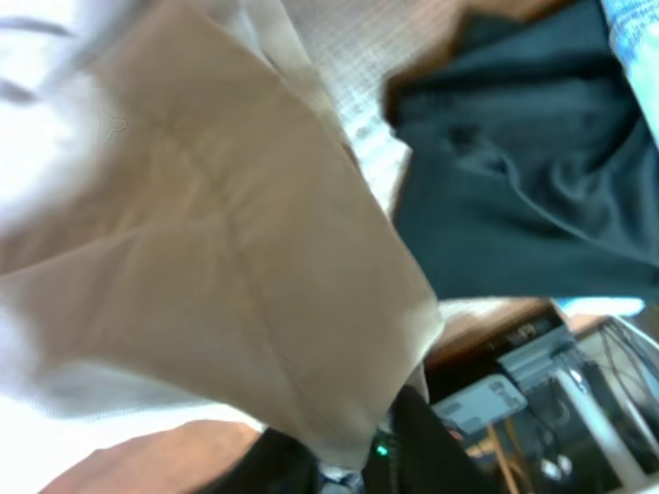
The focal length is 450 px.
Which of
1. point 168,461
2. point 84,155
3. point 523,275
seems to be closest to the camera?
point 84,155

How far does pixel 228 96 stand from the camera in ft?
0.473

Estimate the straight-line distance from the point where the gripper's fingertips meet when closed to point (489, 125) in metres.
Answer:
0.116

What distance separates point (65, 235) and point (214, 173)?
0.072 m

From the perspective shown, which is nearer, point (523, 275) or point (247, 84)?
point (247, 84)

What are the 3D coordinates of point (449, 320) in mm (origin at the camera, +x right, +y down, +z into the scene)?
(78, 48, 285)

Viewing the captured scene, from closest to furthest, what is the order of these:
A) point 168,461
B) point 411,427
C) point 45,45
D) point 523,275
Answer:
point 411,427, point 45,45, point 523,275, point 168,461

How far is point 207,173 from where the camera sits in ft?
0.489

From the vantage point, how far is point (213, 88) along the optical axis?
14.4 centimetres

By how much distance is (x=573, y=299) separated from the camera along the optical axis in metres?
0.260

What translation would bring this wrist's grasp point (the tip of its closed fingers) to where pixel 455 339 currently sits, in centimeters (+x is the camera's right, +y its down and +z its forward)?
(8.1, 2.9, 20.7)

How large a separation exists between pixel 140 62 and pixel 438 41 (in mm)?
100

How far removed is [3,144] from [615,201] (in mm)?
249

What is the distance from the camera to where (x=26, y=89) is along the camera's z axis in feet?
0.469

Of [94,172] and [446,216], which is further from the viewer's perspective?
[446,216]

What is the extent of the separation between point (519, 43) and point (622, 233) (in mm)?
120

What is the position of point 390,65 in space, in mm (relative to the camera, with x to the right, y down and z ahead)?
(22, -66, 160)

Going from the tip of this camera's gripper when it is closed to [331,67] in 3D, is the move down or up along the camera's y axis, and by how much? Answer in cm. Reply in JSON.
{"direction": "up", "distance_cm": 9.8}

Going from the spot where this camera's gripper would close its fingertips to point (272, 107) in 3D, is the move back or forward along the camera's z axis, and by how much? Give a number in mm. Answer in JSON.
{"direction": "forward", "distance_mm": 48}

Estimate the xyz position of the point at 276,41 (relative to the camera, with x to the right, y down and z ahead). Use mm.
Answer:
(-17, -66, 144)

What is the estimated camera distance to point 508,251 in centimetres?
22.9

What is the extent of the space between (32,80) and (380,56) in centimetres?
11.2

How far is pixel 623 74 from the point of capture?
0.152 meters

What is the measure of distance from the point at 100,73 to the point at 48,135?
0.098 ft

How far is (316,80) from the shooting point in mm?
157

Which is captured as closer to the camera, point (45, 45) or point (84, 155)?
point (45, 45)

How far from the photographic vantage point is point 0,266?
0.183 m
